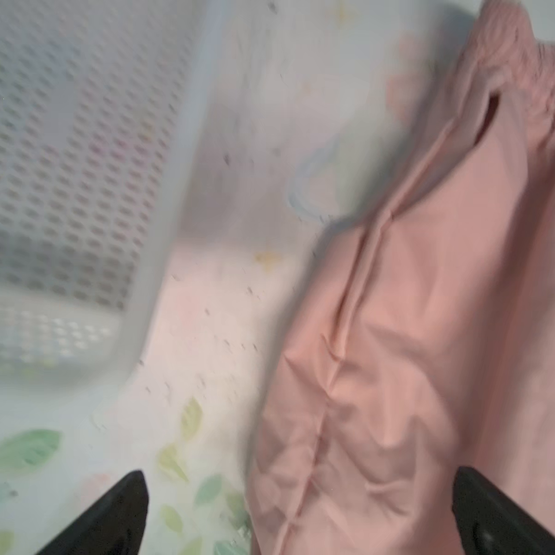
- need to line up on the puckered elastic waistband near (549,70), how much each way
(Unit: centimetres) Use a full sentence.
- You point straight at the puckered elastic waistband near (549,70) after moving 24.2 cm to the right and 13.8 cm up.
- What translation, sideways and vertical only, points the jaws at the white basket near (37,105), in centimetres? Use a full sentence.
- In the plane at right angles to the fingers, the tool must move to align with the white basket near (37,105) by 19.9 cm to the left and 10.7 cm up.
- How far into the scene is the white basket near (37,105), counting from the camera, in centimetres? Use a full sentence.
- Relative to the camera, the white basket near (37,105) sits at a depth of 24.2 cm.
- Project the fingertip-to-puckered elastic waistband near (549,70) vector onto the approach axis: how long is it, in centimetres? Use a full sentence.
- The approach depth from the fingertips to the puckered elastic waistband near (549,70) is about 29.2 cm.
